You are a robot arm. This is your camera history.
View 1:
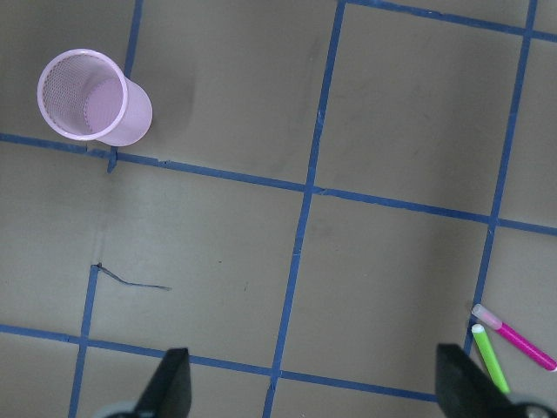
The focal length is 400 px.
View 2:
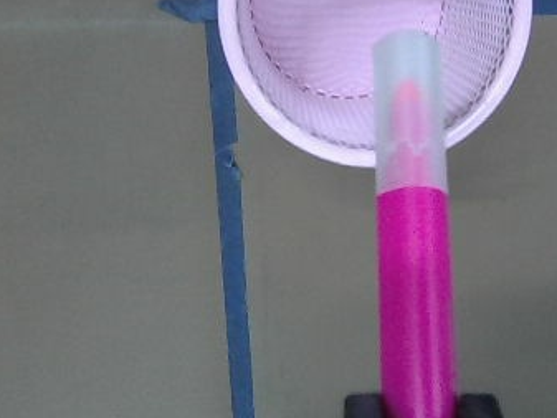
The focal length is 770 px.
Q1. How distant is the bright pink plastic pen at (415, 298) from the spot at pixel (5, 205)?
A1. 227 mm.

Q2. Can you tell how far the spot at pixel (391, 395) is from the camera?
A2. 149 mm.

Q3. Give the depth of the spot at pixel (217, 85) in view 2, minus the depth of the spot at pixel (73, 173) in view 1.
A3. -184 mm.

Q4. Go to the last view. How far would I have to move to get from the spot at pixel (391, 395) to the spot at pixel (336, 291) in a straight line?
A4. 194 mm.

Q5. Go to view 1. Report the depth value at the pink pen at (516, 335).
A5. 511 mm.

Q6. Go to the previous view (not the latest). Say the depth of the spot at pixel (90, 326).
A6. 511 mm.

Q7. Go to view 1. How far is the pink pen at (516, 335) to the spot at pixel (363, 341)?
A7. 194 mm.

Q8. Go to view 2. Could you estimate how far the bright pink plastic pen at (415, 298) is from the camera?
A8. 151 mm.

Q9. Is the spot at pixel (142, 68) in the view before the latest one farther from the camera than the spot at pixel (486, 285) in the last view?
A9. Yes.

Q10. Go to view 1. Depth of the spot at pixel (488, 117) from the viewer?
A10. 505 mm.

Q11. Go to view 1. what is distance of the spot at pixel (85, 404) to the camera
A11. 516 mm.

